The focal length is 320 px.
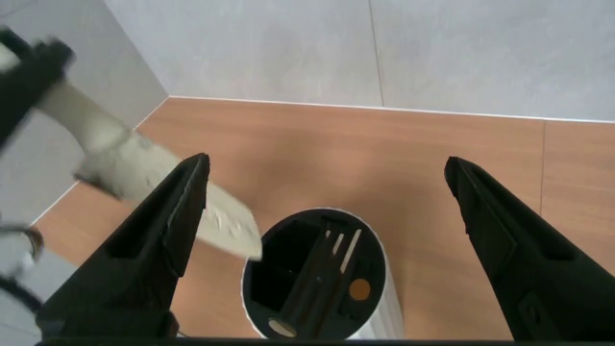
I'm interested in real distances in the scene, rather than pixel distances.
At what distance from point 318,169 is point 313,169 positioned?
0.01m

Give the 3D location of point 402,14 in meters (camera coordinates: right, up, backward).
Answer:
(0.170, 0.277, -0.543)

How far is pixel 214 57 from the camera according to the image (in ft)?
2.75

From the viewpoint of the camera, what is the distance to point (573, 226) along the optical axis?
0.44 metres

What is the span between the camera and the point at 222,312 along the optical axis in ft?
1.66

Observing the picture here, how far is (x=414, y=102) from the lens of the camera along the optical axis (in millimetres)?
665

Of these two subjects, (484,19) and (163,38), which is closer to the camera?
(484,19)

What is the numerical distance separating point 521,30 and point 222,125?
72.4 cm

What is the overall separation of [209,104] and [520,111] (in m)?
0.85

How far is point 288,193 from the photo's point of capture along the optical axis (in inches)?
25.27

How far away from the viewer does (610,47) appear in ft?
1.48

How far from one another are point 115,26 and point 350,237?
990 millimetres

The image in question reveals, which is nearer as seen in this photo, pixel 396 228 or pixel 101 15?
pixel 396 228

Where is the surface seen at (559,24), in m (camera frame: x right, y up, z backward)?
(0.375, 0.219, -0.455)

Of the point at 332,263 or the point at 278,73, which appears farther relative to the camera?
the point at 278,73

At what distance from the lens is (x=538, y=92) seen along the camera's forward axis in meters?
0.54

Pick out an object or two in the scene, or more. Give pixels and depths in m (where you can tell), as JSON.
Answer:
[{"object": "knife", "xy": [144, 168]}, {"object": "holder", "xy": [385, 287], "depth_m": 0.267}]

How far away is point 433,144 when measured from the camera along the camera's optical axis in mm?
609
